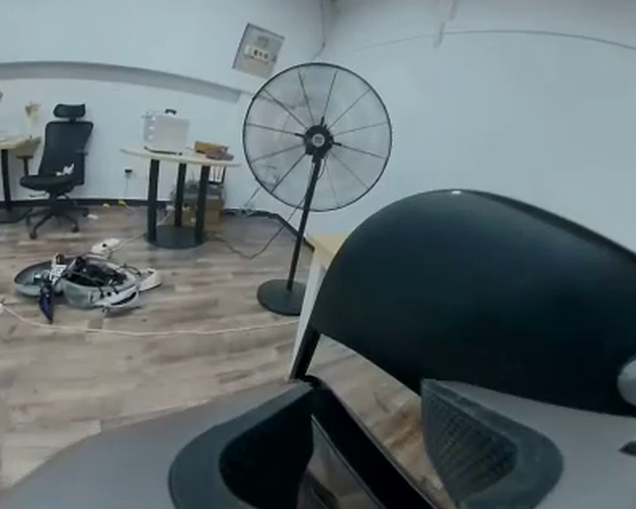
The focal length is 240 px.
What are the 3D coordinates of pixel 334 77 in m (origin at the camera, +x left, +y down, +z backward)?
(-0.054, -0.917, -1.123)

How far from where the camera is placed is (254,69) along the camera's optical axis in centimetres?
256.4

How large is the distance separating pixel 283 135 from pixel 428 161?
97.1 cm

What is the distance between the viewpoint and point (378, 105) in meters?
1.166

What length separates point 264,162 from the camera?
1313 mm

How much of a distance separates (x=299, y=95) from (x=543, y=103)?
4.368 ft

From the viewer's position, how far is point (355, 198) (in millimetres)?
1384

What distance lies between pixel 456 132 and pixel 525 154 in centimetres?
48.2

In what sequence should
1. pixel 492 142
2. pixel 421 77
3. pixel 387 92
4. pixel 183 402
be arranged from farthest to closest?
pixel 387 92 → pixel 421 77 → pixel 492 142 → pixel 183 402

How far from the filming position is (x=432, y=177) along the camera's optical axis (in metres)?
1.493

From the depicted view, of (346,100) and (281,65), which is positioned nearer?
(346,100)

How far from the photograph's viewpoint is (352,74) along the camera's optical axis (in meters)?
1.105

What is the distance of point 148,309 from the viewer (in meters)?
1.302

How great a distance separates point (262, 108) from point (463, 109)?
122.4cm

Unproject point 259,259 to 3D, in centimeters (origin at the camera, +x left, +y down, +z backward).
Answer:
(53.0, 4.1, -221.7)

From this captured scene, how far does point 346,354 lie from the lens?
134.0cm

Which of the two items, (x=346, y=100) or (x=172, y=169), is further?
(x=172, y=169)

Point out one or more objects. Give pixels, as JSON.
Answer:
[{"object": "curved backrest", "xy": [500, 293]}]
